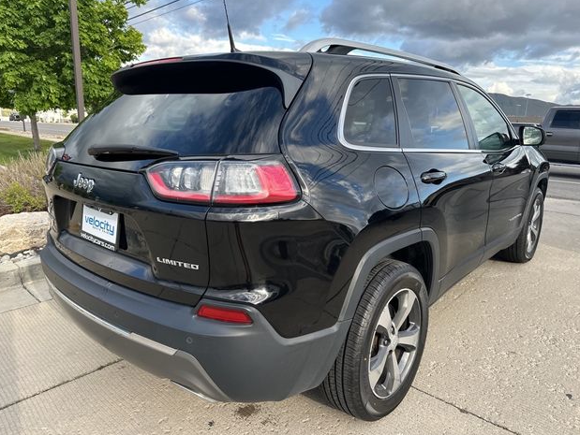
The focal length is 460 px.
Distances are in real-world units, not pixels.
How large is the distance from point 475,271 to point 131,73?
3630mm

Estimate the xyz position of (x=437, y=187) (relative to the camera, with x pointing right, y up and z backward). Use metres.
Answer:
(0.82, 0.17, -2.54)

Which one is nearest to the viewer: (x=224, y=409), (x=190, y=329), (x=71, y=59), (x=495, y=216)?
(x=190, y=329)

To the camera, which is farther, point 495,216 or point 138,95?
point 495,216

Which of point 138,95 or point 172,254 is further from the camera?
point 138,95

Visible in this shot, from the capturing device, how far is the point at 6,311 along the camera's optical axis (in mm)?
3441

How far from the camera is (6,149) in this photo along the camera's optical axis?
17.0 meters

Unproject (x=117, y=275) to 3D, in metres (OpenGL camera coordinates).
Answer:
(-0.75, -0.25, -1.97)

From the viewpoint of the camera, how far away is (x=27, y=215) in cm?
462

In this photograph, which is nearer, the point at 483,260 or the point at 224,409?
the point at 224,409

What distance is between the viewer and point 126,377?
267 cm

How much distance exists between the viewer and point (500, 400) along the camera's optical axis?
97.3 inches

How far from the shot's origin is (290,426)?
2.28 meters

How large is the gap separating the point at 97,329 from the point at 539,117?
3176 cm

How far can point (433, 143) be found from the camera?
2.69m

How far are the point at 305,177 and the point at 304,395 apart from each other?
132 cm

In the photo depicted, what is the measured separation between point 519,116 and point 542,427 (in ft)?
101

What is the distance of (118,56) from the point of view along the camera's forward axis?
13.1 m

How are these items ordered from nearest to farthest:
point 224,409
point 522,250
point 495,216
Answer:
1. point 224,409
2. point 495,216
3. point 522,250

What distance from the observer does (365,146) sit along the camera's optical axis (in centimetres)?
212

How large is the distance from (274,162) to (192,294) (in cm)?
59

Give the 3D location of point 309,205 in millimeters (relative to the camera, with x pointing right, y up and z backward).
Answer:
(75, 47, -1741)

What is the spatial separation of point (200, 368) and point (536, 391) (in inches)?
77.3
